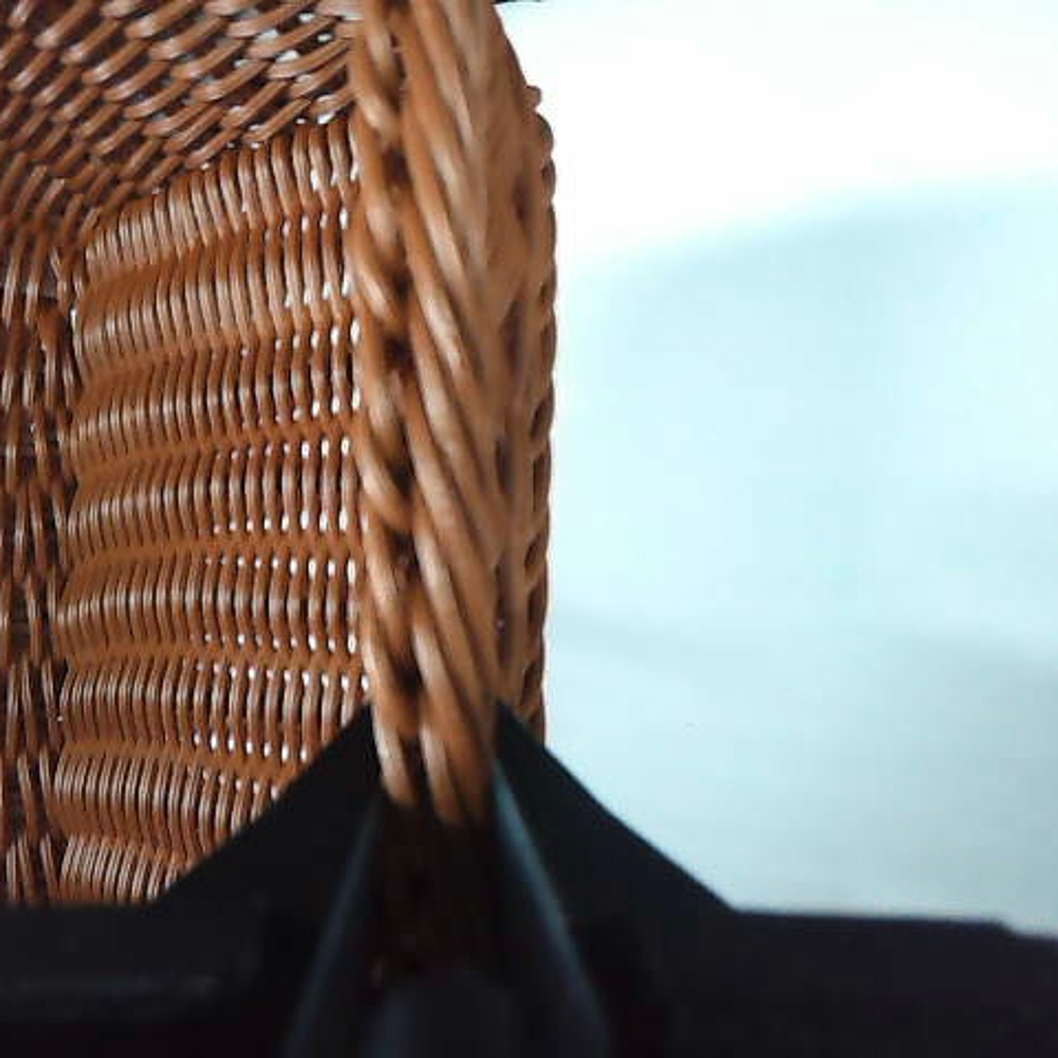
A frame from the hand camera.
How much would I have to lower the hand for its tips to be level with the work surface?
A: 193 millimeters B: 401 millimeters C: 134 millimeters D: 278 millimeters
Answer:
A: 193 millimeters
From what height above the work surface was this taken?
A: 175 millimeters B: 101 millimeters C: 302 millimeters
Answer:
C: 302 millimeters
